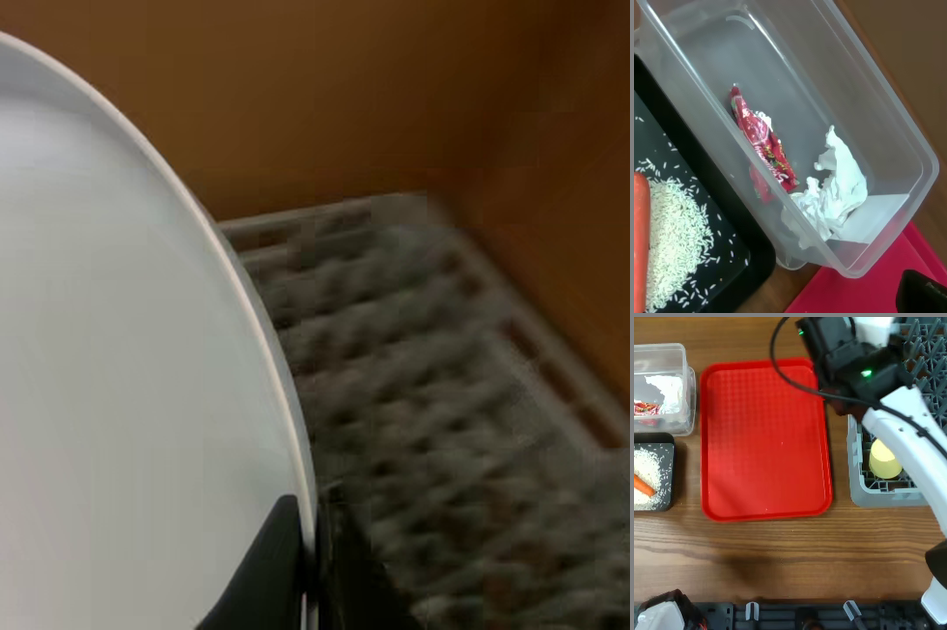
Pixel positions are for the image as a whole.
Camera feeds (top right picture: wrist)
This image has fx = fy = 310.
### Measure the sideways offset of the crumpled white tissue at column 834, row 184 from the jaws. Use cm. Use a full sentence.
Taken left-right from the claw, the crumpled white tissue at column 834, row 184 is located 9.5cm to the right.

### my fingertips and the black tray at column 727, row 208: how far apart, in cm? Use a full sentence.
The black tray at column 727, row 208 is located 24.1cm from the end effector's fingertips.

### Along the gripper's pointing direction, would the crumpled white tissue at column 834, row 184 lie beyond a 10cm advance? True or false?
true

